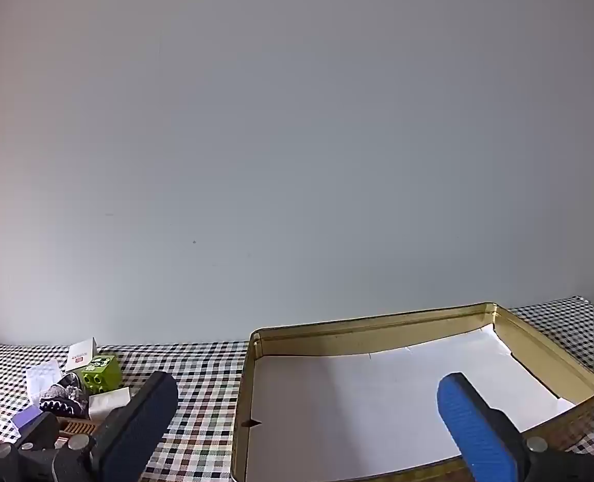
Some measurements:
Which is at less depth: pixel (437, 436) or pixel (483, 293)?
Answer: Pixel (437, 436).
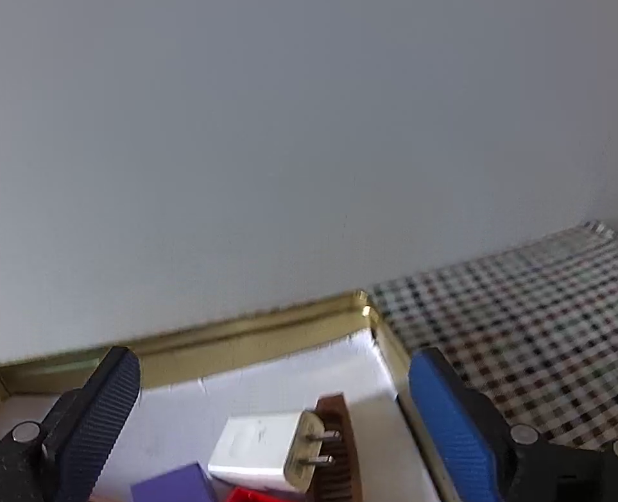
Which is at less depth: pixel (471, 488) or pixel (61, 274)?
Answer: Pixel (471, 488).
